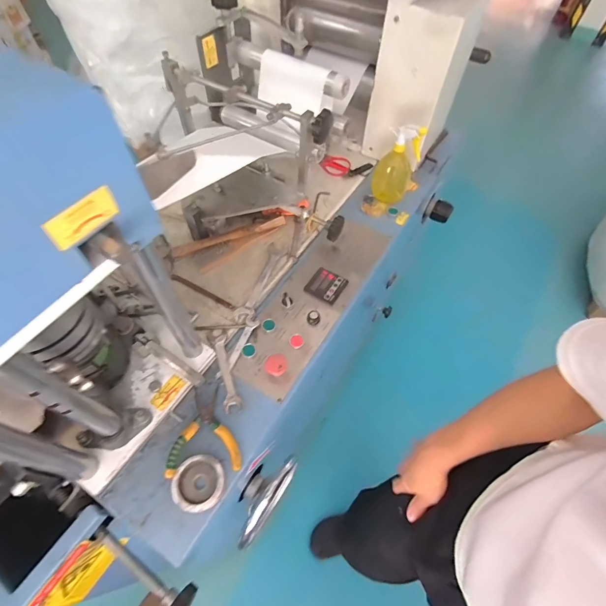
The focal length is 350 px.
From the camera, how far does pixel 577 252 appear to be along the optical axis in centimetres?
167.6

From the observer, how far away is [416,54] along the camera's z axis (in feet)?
2.57

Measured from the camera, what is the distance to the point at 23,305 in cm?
45.5

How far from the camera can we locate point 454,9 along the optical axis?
753mm

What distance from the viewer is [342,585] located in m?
1.06

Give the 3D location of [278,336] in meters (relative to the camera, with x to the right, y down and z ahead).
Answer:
(-0.048, 0.066, 0.693)

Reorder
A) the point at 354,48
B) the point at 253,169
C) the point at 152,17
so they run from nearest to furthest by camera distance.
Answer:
the point at 253,169 → the point at 354,48 → the point at 152,17

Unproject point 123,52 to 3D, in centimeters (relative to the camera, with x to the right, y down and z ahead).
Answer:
(-89.0, -124.1, 175.0)

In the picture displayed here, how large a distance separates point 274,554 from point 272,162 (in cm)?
113.5

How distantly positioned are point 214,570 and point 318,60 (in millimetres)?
1519

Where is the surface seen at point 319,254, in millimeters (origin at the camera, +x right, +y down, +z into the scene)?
(38, -112, 819)

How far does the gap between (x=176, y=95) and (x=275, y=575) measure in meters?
1.34

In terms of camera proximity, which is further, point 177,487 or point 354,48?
point 354,48

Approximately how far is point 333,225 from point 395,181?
0.24 m

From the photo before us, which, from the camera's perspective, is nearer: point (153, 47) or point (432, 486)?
point (432, 486)

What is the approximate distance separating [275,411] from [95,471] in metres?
0.29

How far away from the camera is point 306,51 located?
1.01m

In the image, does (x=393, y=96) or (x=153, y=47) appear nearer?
(x=393, y=96)

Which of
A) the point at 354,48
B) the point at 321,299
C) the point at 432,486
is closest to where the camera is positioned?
the point at 432,486

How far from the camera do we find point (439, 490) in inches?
19.66

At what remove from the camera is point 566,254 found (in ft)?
5.43

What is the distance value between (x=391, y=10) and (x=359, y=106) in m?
0.26

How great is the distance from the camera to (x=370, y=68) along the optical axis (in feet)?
3.11
